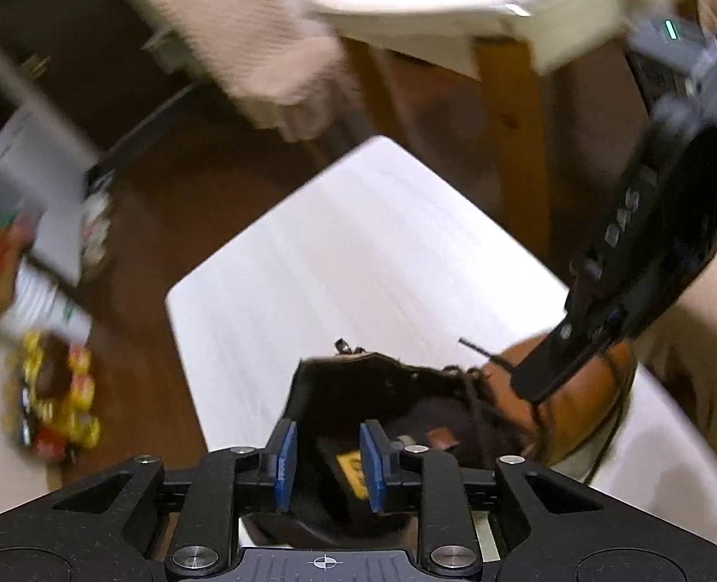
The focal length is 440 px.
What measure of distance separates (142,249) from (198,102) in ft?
4.56

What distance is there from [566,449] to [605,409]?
43 mm

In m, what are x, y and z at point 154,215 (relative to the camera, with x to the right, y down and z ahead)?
(-1.035, -0.404, 2.046)

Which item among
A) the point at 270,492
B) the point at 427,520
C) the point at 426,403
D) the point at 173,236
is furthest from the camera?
the point at 173,236

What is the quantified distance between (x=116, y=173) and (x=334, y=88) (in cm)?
206.8

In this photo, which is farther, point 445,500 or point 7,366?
point 7,366

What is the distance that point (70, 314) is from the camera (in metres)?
1.65

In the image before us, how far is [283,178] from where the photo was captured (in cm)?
173.9

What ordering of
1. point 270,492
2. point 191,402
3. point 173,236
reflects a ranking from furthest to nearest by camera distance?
point 173,236
point 191,402
point 270,492

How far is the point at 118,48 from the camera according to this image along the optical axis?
2476mm

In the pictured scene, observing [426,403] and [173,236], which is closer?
[426,403]

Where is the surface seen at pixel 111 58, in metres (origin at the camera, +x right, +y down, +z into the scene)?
(-1.759, -1.757, 2.498)

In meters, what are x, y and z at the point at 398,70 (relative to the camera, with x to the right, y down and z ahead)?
(0.207, -1.080, 1.944)

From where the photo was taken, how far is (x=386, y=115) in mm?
1326

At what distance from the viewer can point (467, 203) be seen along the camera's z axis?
1.560 ft

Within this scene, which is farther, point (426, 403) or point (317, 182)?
point (317, 182)

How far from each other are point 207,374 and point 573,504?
0.48 meters

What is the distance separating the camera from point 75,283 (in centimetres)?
181.2

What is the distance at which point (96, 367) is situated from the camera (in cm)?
158.1

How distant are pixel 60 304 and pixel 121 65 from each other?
6.664 ft

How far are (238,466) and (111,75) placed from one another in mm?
3485

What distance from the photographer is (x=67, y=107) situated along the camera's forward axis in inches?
99.77

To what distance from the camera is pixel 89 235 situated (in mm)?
2127
